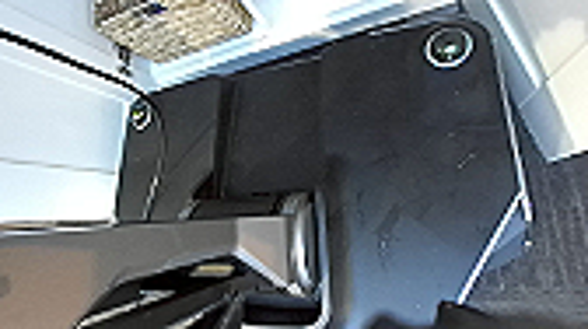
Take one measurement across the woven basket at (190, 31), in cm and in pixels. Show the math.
True size ~ 34.4 cm
Edges: (99, 31), (250, 31)
Size in the image = 250 - 99 = 151 px
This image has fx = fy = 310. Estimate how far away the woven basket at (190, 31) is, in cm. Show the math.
Depth = focal length * true size / size in the image = 310 * 34.4 / 151 = 70.6 cm
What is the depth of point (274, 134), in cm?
52.5
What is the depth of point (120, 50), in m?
0.79
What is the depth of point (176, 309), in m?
0.21
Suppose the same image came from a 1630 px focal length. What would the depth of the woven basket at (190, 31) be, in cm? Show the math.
Depth = focal length * true size / size in the image = 1630 * 34.4 / 151 = 371.3 cm
